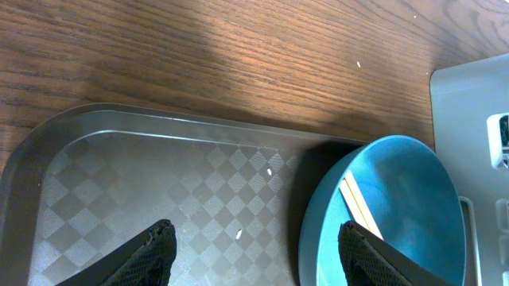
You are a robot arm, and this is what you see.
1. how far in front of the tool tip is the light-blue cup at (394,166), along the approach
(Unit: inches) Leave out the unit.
6.2
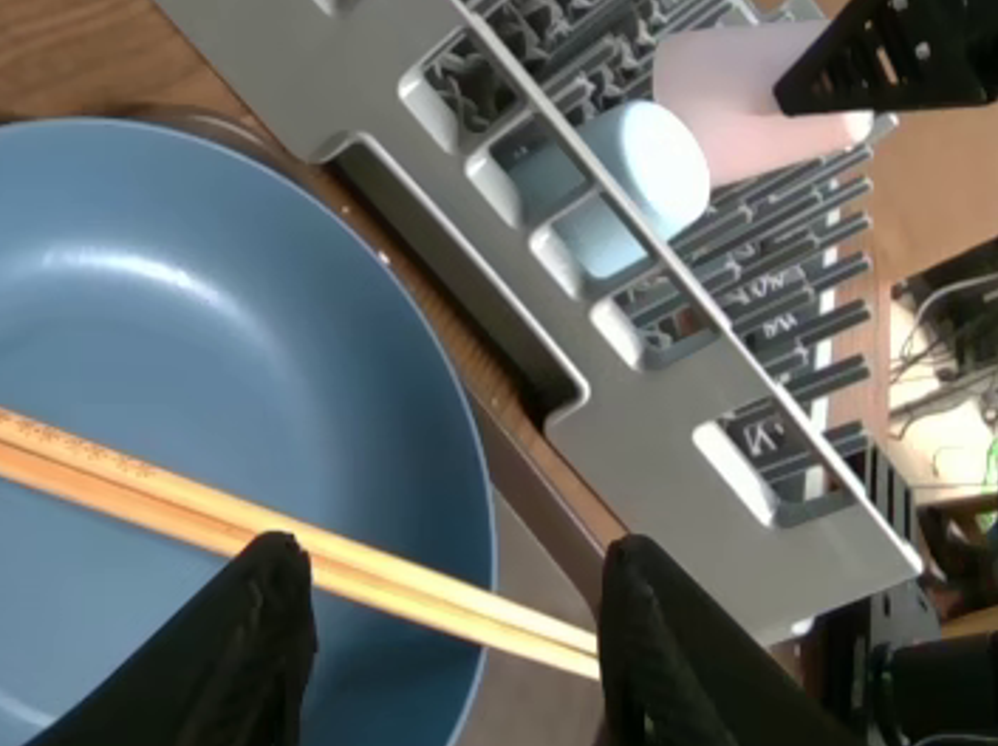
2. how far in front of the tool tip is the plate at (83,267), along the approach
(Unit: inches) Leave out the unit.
7.0
